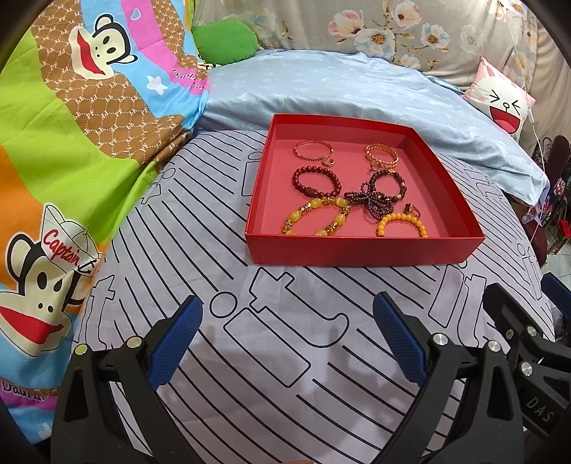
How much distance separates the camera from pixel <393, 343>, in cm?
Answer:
Roughly 8.1 cm
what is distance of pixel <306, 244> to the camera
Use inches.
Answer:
Roughly 6.8 in
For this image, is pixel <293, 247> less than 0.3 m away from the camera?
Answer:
Yep
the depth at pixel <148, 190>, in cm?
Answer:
Roughly 28.5 cm
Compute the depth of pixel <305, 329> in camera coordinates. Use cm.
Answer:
Roughly 16.9 cm
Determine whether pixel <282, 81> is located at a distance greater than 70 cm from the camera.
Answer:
Nope
